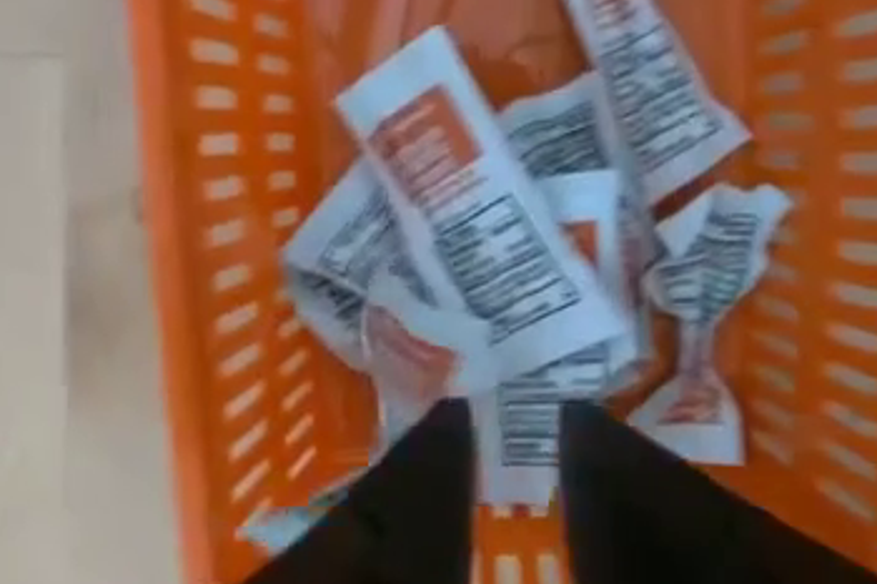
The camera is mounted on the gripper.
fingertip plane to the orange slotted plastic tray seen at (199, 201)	19 millimeters
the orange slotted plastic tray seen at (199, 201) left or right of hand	Left
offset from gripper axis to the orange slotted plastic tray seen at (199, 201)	45 millimeters to the left and 26 millimeters up
